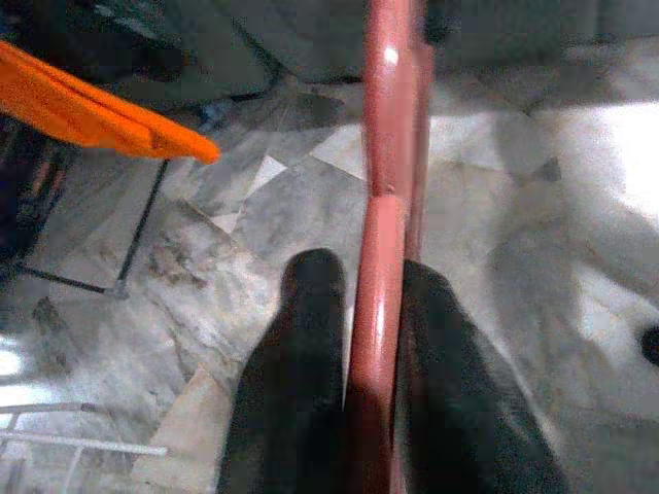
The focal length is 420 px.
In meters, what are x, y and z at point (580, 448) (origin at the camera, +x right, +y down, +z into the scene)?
(0.374, 0.308, 0.634)

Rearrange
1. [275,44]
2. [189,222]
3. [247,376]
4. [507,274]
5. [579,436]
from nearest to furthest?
[247,376], [579,436], [507,274], [275,44], [189,222]

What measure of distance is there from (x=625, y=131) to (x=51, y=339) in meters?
1.583

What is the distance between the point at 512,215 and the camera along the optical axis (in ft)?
2.696

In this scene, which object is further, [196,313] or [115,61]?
[196,313]

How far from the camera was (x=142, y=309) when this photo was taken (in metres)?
1.144

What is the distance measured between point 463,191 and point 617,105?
338 millimetres

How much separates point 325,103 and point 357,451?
1150 mm

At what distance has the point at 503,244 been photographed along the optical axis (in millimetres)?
806

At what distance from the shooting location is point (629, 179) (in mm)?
761

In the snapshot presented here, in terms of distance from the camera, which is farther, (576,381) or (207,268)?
(207,268)

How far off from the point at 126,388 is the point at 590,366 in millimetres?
1036

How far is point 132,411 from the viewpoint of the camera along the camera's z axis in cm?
102.9

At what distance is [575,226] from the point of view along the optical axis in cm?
76.6

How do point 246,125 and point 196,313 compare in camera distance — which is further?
point 246,125

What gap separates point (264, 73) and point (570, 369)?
1.002 m

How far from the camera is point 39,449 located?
1.110 metres

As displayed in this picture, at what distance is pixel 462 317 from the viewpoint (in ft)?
0.221

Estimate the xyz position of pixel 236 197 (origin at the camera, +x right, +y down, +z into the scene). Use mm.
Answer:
(-265, -133, 1141)

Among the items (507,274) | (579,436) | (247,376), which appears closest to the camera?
(247,376)

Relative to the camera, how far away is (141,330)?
111.6 cm

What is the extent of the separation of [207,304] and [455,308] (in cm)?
104.4

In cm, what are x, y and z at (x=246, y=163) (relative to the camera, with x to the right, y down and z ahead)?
(-24.4, -23.2, 117.6)
